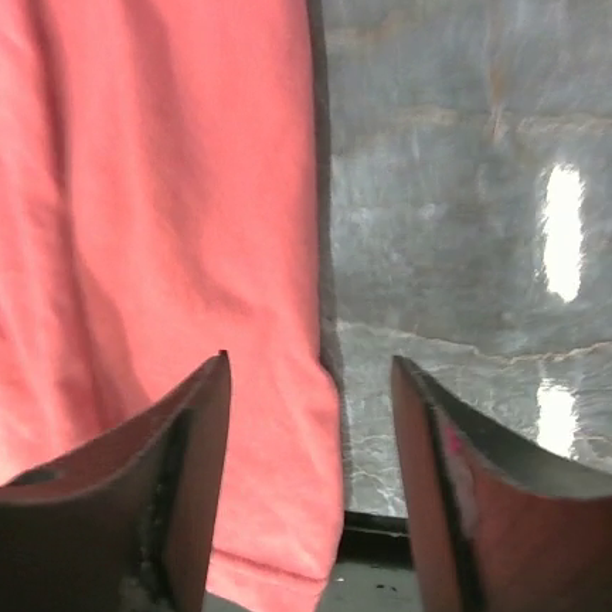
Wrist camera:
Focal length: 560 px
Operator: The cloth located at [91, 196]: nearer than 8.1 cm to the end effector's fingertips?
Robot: No
